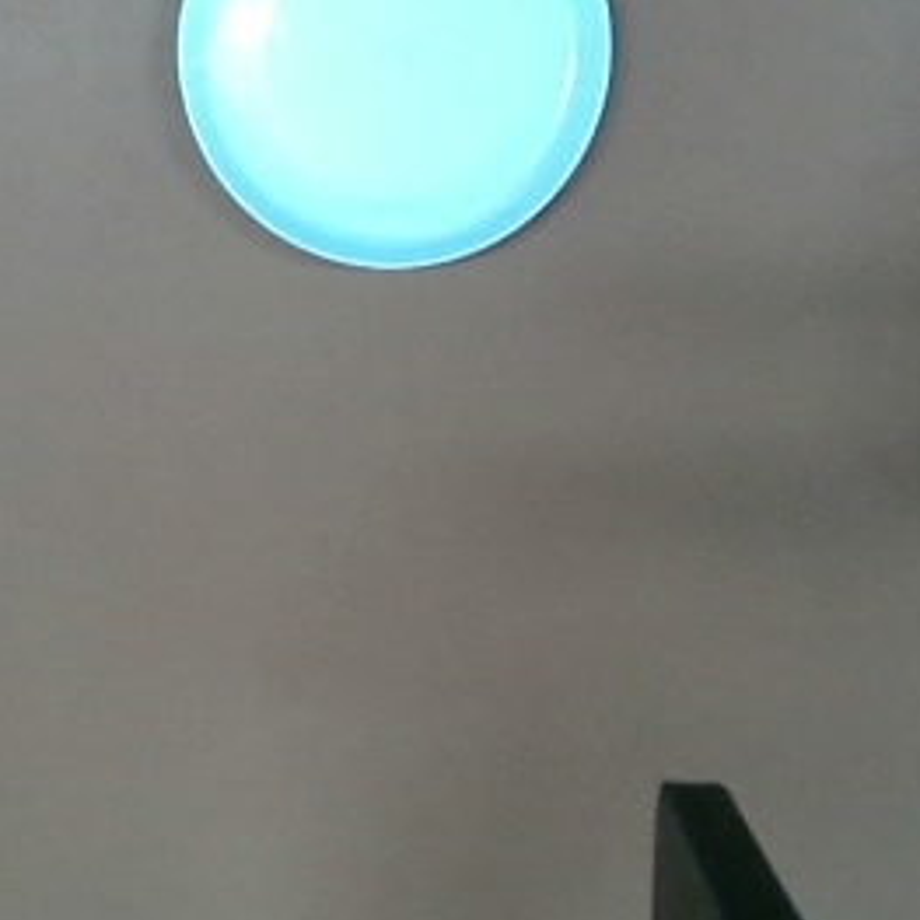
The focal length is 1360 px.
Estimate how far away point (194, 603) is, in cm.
64.4
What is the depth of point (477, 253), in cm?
61.0
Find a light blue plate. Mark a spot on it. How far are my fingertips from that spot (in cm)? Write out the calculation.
Where the fingertips would meet: at (254, 860), depth: about 16.4 cm
Light blue plate: at (393, 8), depth: about 58.8 cm
Forward = object depth - fingertip depth = 58.8 - 16.4 = 42.4 cm
Right of the fingertips: about 3.4 cm
Down from the fingertips: about -20.9 cm
Straight-line distance = sqrt(forward^2 + right^2 + down^2) = sqrt(42.4^2 + 3.4^2 + (-20.9)^2) = 47.4 cm
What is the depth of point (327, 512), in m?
0.634
